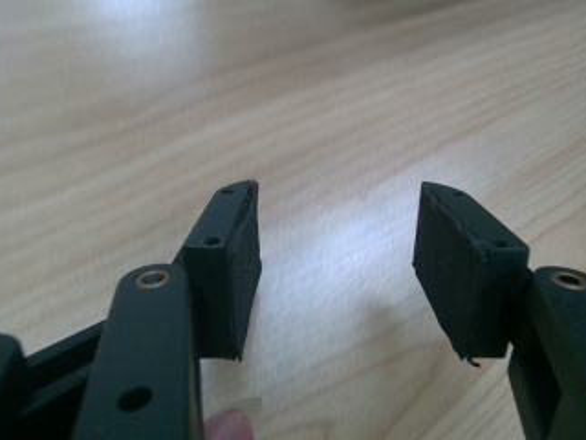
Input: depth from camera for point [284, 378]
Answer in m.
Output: 0.105 meters
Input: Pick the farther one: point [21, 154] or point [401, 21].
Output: point [401, 21]
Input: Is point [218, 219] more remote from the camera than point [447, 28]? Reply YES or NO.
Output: NO
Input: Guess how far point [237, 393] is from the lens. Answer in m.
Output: 0.102 meters
